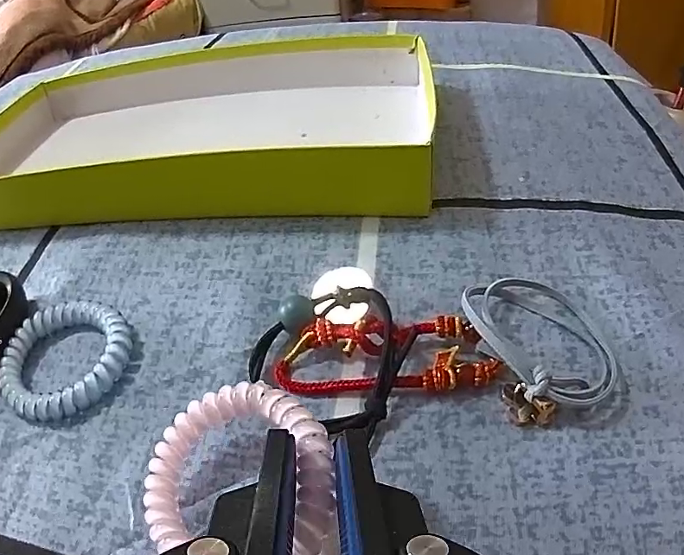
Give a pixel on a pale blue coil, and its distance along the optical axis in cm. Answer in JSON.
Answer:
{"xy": [68, 360], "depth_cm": 17.1}

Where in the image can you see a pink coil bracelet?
[228, 456]

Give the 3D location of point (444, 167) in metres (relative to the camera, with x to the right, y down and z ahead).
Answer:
(0.047, -0.051, 0.240)

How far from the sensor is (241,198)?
21.3 centimetres

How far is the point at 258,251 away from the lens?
206 millimetres

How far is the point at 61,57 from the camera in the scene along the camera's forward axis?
82.8 centimetres

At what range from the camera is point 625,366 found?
0.493ft

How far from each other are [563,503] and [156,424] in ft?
0.39

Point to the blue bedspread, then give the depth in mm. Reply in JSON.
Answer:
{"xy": [617, 512], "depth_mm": 116}

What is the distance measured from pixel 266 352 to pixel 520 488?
0.280ft

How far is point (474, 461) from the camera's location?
13.4cm

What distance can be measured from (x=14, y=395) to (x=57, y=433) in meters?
0.02

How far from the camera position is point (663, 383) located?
0.14 m

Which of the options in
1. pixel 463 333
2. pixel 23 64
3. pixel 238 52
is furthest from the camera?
pixel 23 64

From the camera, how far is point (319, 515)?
0.11 meters

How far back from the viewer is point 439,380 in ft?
0.49

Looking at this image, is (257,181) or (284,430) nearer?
(284,430)

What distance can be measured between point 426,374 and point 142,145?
224mm

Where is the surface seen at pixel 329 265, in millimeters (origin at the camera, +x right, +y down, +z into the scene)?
(-5, -4, 197)

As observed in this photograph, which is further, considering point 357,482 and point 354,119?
point 354,119
